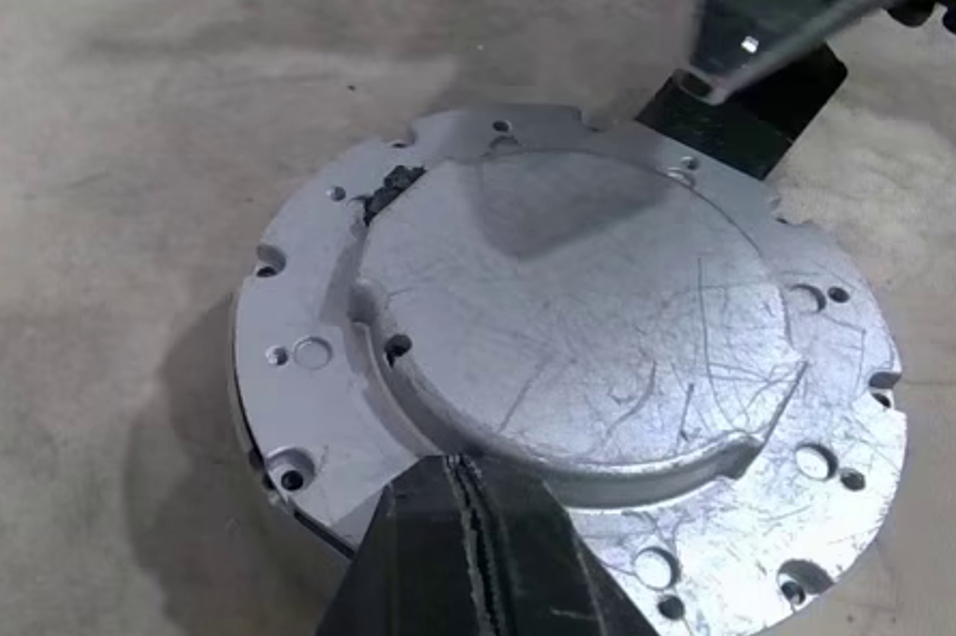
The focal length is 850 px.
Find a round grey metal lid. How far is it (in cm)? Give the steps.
Position in the image: (536, 288)
Edges: (257, 265), (900, 462)
Size in pixels = √((900 - 257)² + (462 - 265)²) = 673 px
Actual size ≈ 8.9 cm
Depth = focal length · actual size / size in pixels = 850 · 8.9 / 673 = 11.2 cm
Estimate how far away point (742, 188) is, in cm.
12.8
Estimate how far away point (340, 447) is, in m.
0.104
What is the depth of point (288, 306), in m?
0.115
